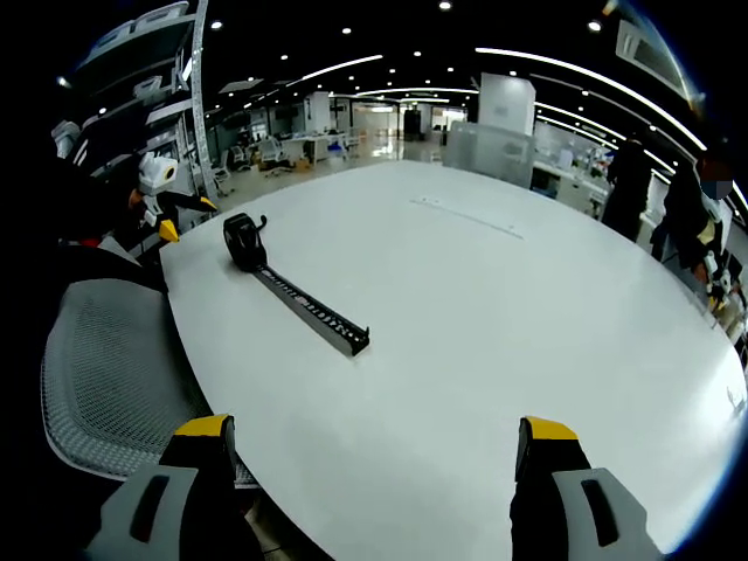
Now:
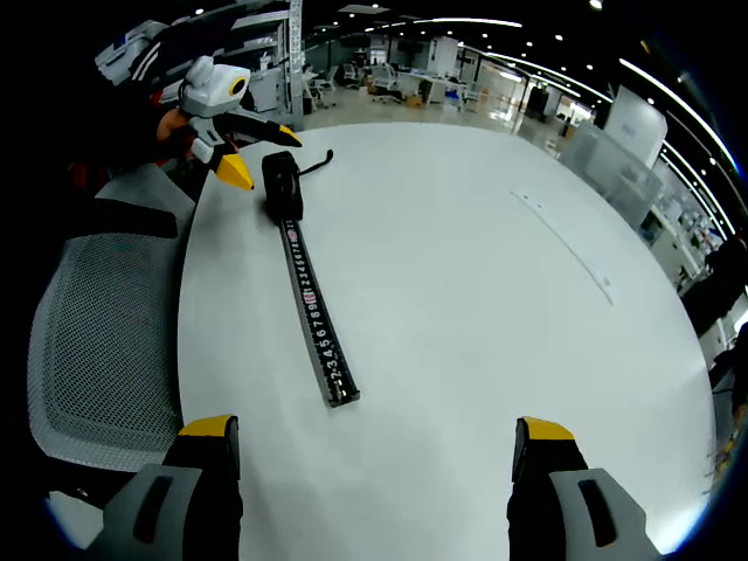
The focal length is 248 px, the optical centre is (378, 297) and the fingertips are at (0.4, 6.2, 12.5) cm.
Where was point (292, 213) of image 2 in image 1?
[258, 260]
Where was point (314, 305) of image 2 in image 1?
[308, 303]
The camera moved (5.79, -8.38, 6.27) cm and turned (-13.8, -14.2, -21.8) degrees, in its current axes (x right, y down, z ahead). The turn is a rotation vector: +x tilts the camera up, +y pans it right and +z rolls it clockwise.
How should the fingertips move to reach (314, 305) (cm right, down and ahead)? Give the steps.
Match in image 1: (308, 303)
Lens distortion: small
With the camera's turn undone = (308, 303) rotated by (13.8, 14.2, 21.8) degrees = (383, 229)
Disparity in y = 229 - 305 = -76 px
Pixels from centre = 229 - 297 = -68 px
Depth = (focal length · move down - pixels from centre · move ahead) / disparity = (248 · (-8.38) - (-68) · 6.27) / (-76) = (-2078.24 - (-426.36)) / (-76) = -1651.88 / (-76) = 21.7 cm
Right of the camera = (x - centre x) · depth / focal length = (314 - 378) · 21.7 / 248 = -5.6 cm
Down from the camera = (y - centre y) · depth / focal length = (305 - 297) · 21.7 / 248 = 0.7 cm
From the fingertips = (right, down, depth) - fingertips = (-5.6, 0.7, 21.7) - (0.4, 6.2, 12.5) = (-6.0, -5.5, 9.2) cm
Would the fingertips close on that exact spot? no
